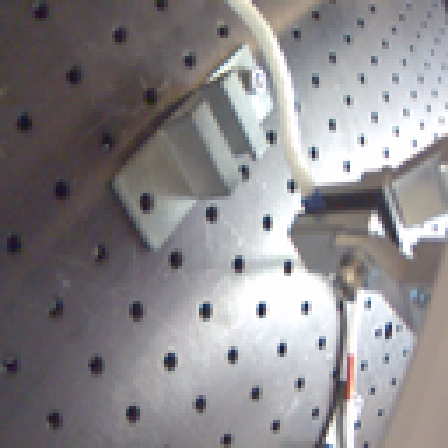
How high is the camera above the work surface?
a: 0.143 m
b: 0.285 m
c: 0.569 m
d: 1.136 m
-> a
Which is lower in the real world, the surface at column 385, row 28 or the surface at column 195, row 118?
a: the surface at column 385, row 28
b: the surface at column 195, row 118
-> a
